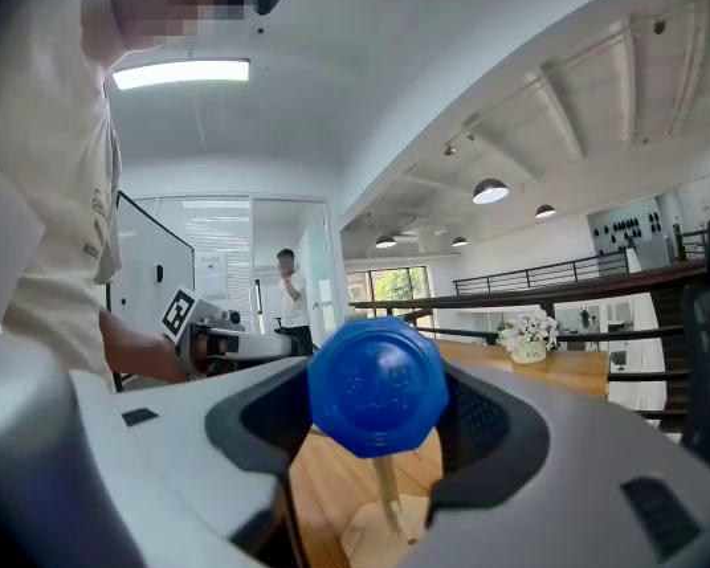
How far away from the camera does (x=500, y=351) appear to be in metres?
0.713

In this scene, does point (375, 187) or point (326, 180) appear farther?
point (326, 180)

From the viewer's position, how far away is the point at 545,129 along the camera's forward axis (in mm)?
2204

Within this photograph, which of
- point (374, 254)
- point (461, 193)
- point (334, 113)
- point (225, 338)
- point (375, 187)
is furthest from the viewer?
point (374, 254)

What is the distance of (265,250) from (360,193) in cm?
134.3

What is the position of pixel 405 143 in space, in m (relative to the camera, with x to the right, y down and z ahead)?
(0.376, -1.082, 1.290)

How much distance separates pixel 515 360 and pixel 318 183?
2.808 m

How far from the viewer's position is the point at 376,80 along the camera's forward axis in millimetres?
1496

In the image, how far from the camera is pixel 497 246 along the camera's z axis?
5775mm

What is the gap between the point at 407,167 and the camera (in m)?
1.577

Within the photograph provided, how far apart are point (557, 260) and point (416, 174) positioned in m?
4.791

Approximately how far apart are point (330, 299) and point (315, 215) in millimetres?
1176

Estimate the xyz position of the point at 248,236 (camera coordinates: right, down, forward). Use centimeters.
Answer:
(-122.9, -52.1, 213.9)

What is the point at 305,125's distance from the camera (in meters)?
2.390

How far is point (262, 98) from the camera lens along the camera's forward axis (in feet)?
6.022

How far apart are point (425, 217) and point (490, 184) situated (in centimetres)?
393.6

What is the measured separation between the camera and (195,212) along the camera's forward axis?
6.248 ft

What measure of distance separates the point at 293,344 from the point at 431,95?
1.647 metres

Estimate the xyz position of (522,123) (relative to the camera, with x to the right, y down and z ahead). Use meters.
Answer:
(3.069, -2.941, 2.247)

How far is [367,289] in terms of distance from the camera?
7.045 metres

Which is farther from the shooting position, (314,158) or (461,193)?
(461,193)

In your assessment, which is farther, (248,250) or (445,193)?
(445,193)

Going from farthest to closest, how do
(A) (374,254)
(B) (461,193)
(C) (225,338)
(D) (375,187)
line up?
1. (A) (374,254)
2. (B) (461,193)
3. (D) (375,187)
4. (C) (225,338)
